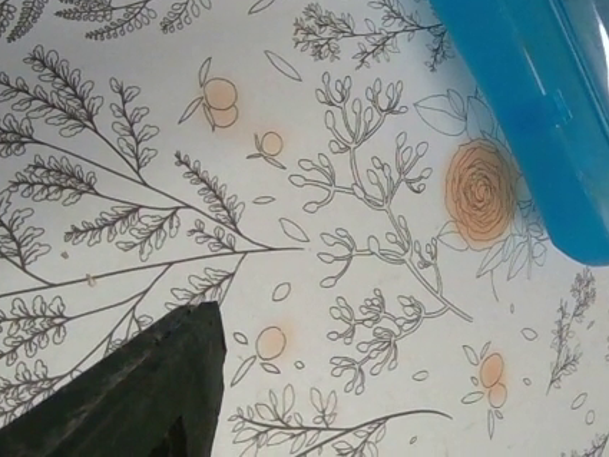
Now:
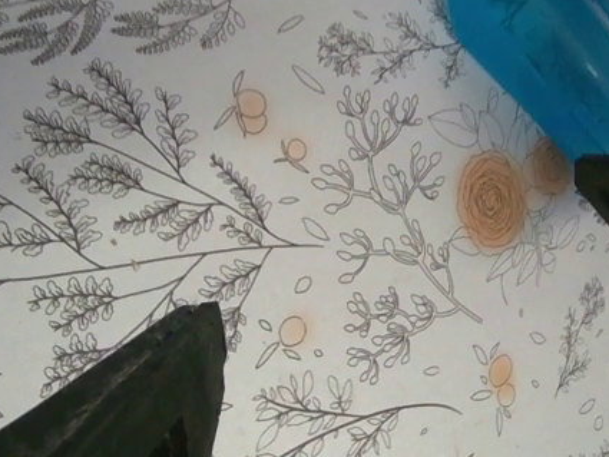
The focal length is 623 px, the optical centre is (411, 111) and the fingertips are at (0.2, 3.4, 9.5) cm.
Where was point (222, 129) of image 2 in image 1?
[188, 123]
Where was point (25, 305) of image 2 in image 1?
out of view
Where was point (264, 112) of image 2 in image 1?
[234, 103]
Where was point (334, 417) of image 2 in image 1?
[317, 432]
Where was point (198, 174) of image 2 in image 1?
[161, 174]
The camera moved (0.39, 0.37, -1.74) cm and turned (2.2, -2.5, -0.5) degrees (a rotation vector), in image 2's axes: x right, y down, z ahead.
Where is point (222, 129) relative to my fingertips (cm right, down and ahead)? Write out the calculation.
Match in image 1: (188, 123)
Lens distortion: small
With the camera's turn undone = (188, 123) rotated by (-2.2, 2.5, 0.5) degrees = (218, 145)
Shift in y = 145 - 129 = 16 px
Pixels from centre = 145 - 111 = 34 px
Depth = (focal length × move down - pixels from centre × move ahead) / shift = (623 × 0.37 - 34 × (-1.74)) / 16 = (230.51 - (-59.16)) / 16 = 289.67 / 16 = 18.1 cm
Right of the camera = (x - centre x) × depth / focal length = (222 - 411) × 18.1 / 623 = -5.5 cm
Down from the camera = (y - centre y) × depth / focal length = (129 - 111) × 18.1 / 623 = 0.5 cm
From the fingertips = (right, down, depth) - fingertips = (-5.5, 0.5, 18.1) - (0.2, 3.4, 9.5) = (-5.7, -2.9, 8.6) cm
If I closed now, would that point be between the fingertips? no
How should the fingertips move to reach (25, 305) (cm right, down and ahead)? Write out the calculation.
Match in image 1: out of view, so can't triangulate
Depth by eye ≈ 14.6 cm
Right of the camera ≈ -9.2 cm
Down from the camera ≈ 4.6 cm
From the fingertips = (right, down, depth) - fingertips = (-9.2, 4.6, 14.6) - (0.2, 3.4, 9.5) = (-9.4, 1.2, 5.1) cm
If I closed now, would that point be between the fingertips? no
